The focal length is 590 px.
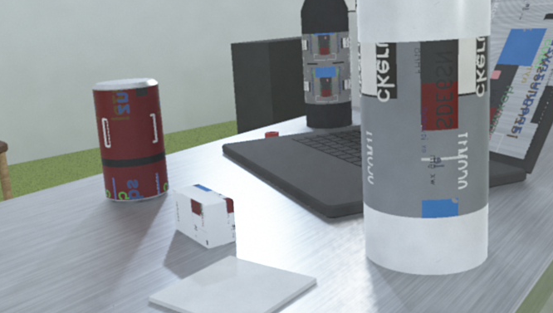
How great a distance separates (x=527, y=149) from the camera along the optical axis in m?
0.599

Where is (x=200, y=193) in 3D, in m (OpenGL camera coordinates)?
(-0.064, -0.031, -0.495)

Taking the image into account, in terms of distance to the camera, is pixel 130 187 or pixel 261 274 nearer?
pixel 261 274

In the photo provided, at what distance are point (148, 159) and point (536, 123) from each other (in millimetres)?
396

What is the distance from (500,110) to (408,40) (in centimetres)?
32.9

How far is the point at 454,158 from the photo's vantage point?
1.248 feet

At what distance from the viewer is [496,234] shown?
0.461 metres

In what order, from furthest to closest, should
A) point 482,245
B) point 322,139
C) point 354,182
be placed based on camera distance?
point 322,139 > point 354,182 > point 482,245

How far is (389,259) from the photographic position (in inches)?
16.13

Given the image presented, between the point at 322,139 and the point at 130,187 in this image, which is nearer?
the point at 130,187

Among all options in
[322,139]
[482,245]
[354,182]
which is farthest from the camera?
[322,139]

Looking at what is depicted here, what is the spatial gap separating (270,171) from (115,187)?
0.540 feet

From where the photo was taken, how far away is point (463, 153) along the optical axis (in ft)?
1.252

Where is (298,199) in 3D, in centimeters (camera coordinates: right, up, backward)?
(2.2, -4.2, -58.0)

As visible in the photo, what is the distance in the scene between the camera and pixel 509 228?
471 millimetres

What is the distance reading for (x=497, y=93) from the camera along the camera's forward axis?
66.3cm

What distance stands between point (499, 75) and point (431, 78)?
0.344 meters

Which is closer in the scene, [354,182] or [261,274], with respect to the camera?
[261,274]

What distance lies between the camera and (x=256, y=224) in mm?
519

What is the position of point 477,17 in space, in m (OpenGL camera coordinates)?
(0.126, 0.087, -0.368)

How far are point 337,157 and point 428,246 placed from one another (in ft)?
1.009

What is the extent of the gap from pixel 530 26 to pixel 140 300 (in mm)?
516

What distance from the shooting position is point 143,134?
591 millimetres
